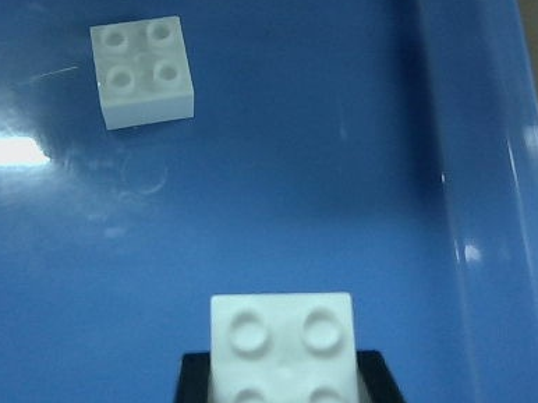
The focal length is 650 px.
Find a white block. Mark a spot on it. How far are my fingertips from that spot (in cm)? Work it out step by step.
Where the fingertips would meet: at (280, 392), depth ≈ 16.0 cm
White block: at (283, 350), depth ≈ 14.1 cm
Forward = object depth − fingertip depth = 14.1 − 16.0 = -1.9 cm
Right of the fingertips ≈ -0.1 cm
Down from the fingertips ≈ -1.6 cm
Straight-line distance = √(forward² + right² + down²) = √((-1.9)² + (-0.1)² + (-1.6)²) = 2.5 cm
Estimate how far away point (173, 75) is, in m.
0.220
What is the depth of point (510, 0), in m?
0.230
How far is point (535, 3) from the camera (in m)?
0.268
